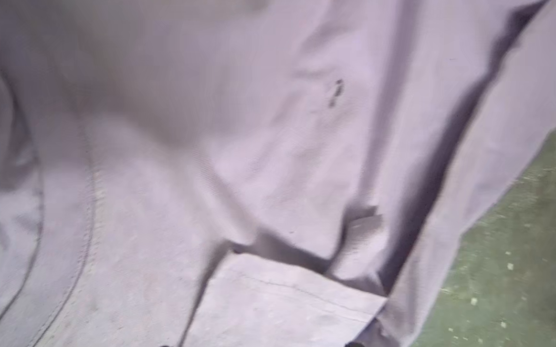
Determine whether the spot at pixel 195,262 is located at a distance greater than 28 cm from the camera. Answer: No.
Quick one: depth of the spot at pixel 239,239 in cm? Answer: 18.2 cm.
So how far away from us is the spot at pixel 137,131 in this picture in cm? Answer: 15.3 cm.
